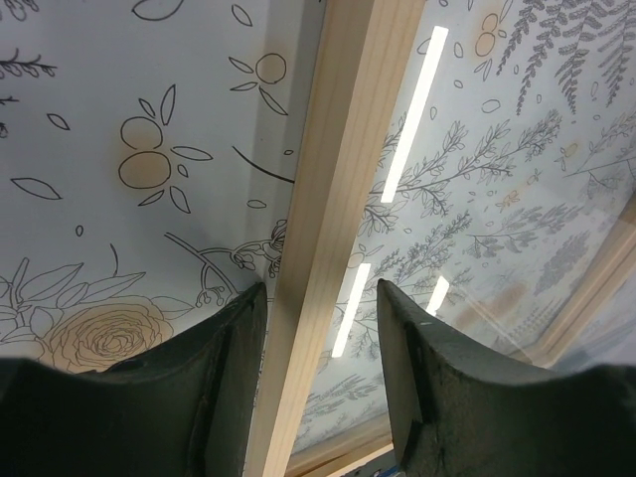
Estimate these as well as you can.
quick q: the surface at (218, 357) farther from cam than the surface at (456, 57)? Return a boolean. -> false
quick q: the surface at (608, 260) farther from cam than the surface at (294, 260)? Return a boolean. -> true
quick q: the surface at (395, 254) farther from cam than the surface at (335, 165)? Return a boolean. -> true
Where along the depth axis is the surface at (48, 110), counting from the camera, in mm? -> ~84 millimetres
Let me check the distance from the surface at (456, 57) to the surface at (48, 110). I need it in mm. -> ~119 millimetres
